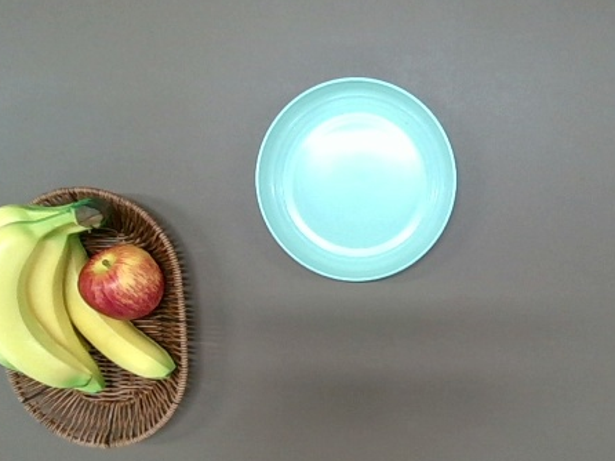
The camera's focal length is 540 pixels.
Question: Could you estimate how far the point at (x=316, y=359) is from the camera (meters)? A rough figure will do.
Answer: 0.57 meters

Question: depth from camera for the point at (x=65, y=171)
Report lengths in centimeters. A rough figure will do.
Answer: 60 centimeters

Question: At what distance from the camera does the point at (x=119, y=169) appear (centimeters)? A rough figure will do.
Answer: 59 centimeters

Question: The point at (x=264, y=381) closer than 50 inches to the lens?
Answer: Yep

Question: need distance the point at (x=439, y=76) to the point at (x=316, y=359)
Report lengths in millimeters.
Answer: 318 millimeters

